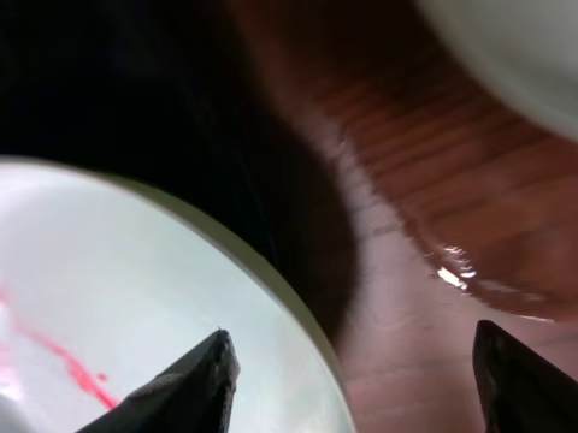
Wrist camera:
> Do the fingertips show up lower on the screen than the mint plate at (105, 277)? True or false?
True.
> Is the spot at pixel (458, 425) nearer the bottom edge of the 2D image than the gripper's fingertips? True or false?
True.
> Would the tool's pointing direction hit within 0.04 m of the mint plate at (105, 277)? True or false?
False.
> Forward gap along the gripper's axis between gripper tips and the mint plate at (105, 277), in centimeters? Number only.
5.6
